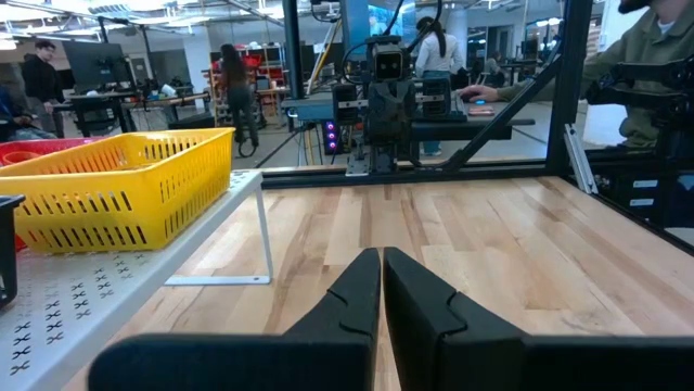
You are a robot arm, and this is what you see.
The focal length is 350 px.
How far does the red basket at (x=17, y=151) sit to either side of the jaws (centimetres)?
Looks like 32.8 cm left.
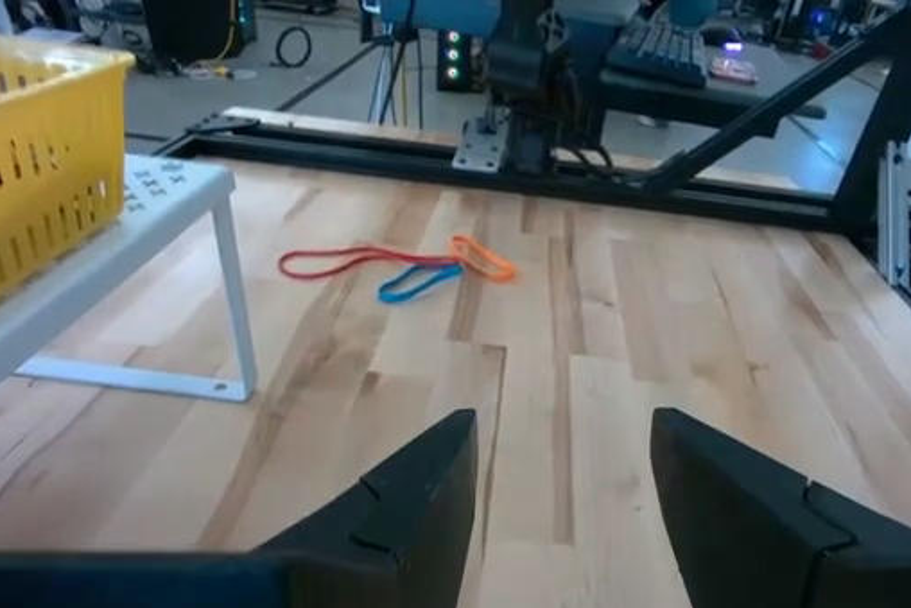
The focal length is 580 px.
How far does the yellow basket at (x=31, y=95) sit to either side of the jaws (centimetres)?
Looks like 14.7 cm left.
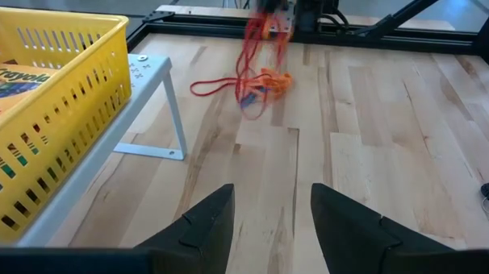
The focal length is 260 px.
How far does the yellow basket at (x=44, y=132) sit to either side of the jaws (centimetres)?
Looks like 11.1 cm left.
